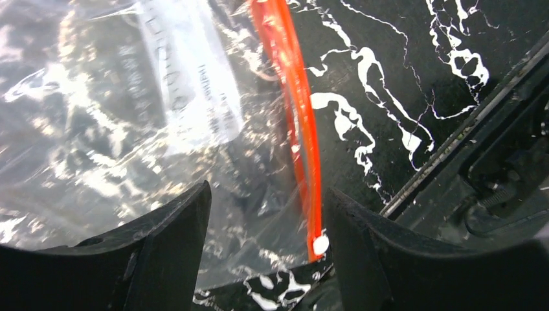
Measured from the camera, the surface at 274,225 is 218 mm away.
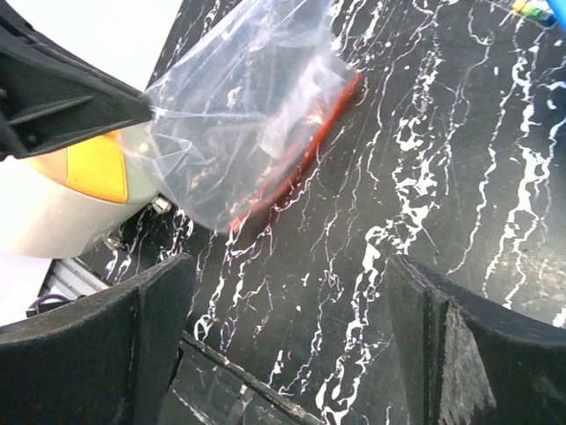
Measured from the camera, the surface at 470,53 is 410 mm away.
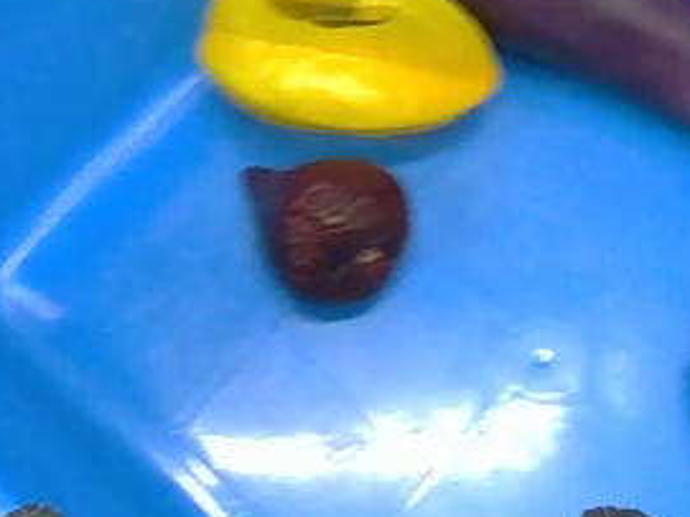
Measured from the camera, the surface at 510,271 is 314 mm away.
